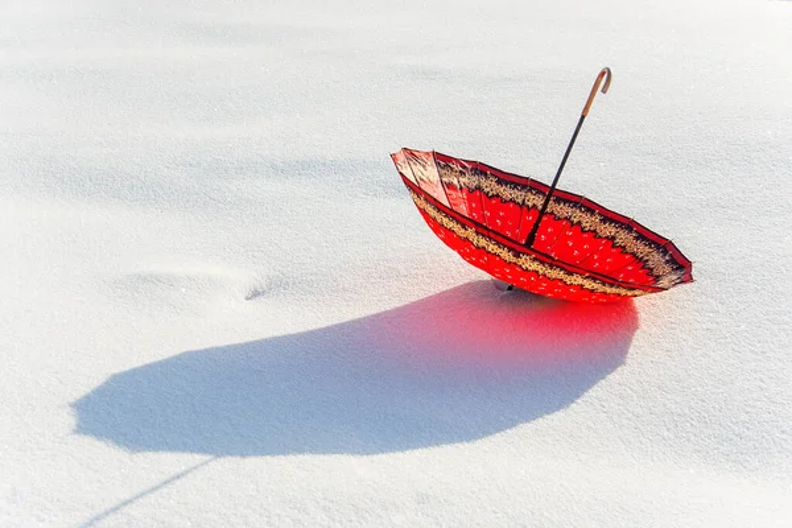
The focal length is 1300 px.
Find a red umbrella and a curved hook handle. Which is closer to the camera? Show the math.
Red umbrella: pixel (539, 229), depth ≈ 429.9 cm
Curved hook handle: pixel (597, 87), depth ≈ 382.0 cm
Comparison: 382.0 < 429.9
Answer: curved hook handle
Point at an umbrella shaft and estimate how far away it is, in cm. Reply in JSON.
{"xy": [555, 184], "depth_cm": 399.6}
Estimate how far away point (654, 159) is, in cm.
511.2
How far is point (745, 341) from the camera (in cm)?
408.2
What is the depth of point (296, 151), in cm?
516.9
